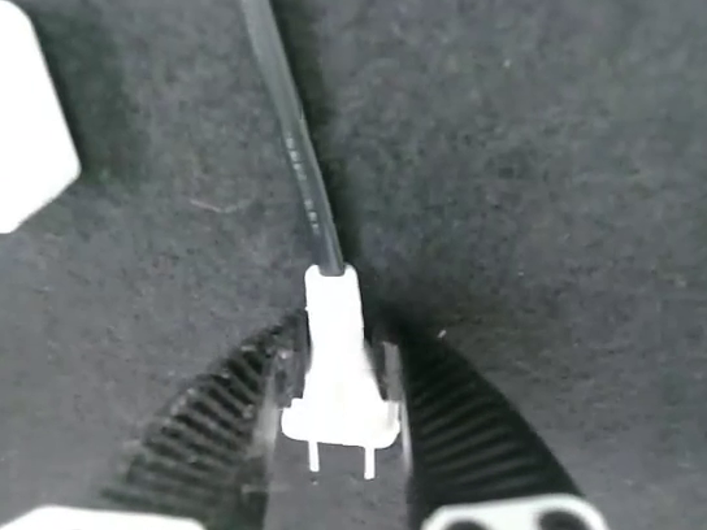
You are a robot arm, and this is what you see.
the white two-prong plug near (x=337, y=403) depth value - 4.5 in
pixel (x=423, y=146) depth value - 3.6 in
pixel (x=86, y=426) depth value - 5.8 in
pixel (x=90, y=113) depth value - 3.8 in
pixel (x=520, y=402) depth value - 4.9 in
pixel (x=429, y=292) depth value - 4.3 in
